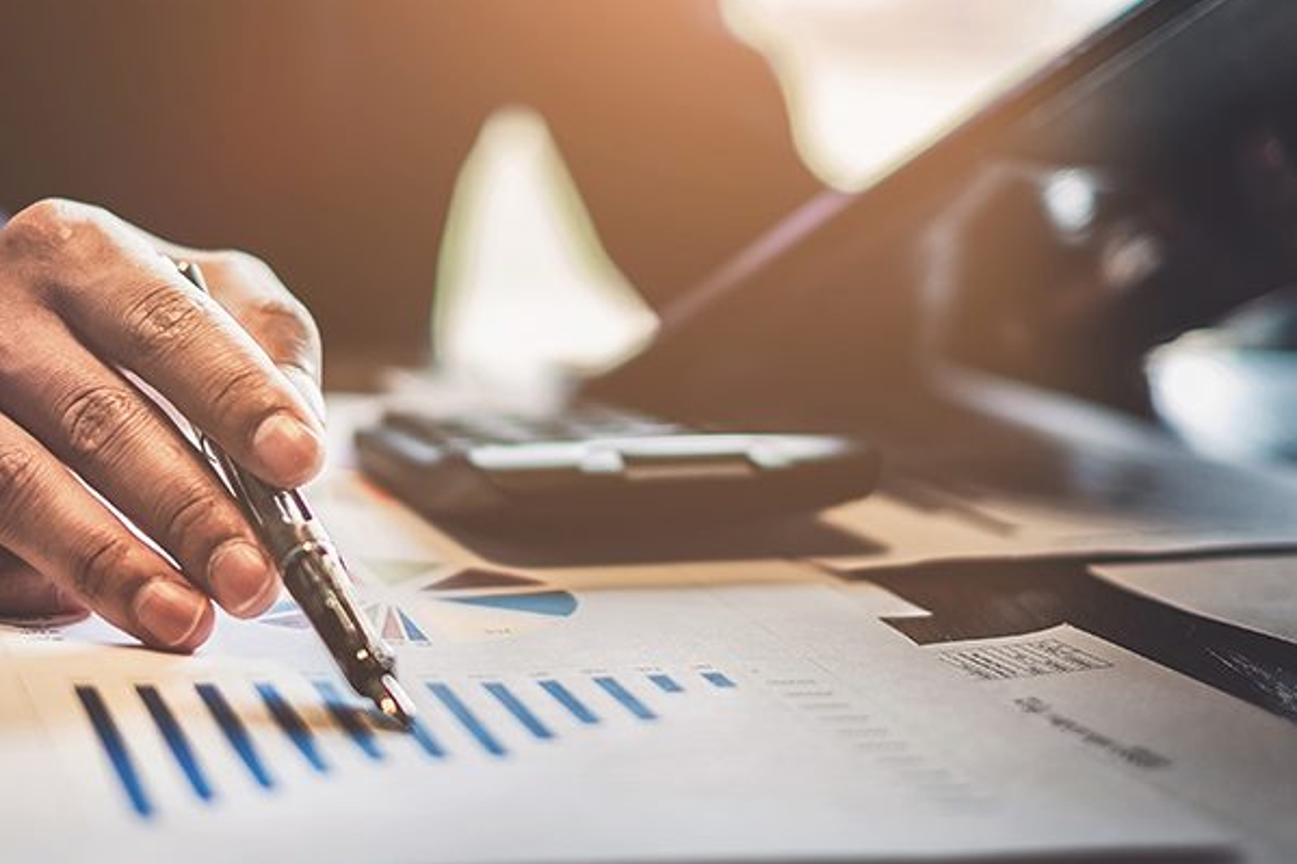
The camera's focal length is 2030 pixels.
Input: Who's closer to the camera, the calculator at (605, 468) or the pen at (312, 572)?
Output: pen
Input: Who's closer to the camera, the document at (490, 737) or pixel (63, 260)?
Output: document at (490, 737)
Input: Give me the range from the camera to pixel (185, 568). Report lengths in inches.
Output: 18.6
